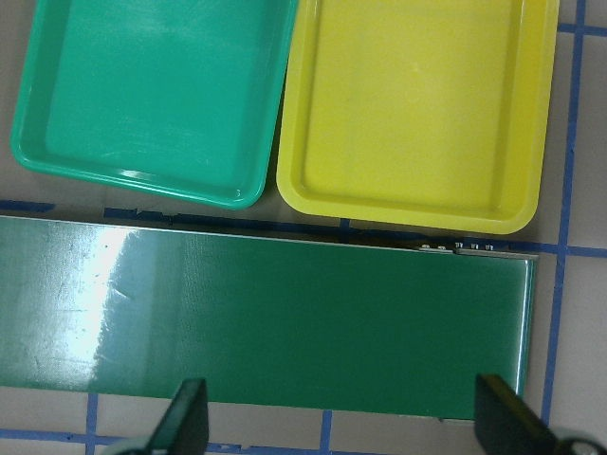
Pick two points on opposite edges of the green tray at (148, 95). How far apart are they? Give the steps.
Physical size ≈ 24.7 cm
Opposite edges: (26, 61), (277, 106)
Apparent size = sqrt((277 - 26)^2 + (106 - 61)^2) = 255 px
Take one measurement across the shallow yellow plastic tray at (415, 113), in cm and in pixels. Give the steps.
Physical size ≈ 26.0 cm
Opposite edges: (285, 92), (547, 118)
Apparent size = sqrt((547 - 285)^2 + (118 - 92)^2) = 263 px
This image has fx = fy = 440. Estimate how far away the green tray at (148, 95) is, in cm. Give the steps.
Distance from the camera = focal length * physical size / apparent size = 440 * 24.7 / 255 = 42.6 cm
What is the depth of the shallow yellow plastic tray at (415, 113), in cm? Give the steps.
Distance from the camera = focal length * physical size / apparent size = 440 * 26.0 / 263 = 43.5 cm
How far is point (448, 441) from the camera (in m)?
0.47
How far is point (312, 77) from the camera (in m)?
0.45
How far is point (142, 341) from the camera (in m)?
0.39
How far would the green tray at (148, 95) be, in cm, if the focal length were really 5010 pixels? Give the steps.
Distance from the camera = focal length * physical size / apparent size = 5010 * 24.7 / 255 = 485.3 cm
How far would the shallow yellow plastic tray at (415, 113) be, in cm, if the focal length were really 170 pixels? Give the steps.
Distance from the camera = focal length * physical size / apparent size = 170 * 26.0 / 263 = 16.8 cm
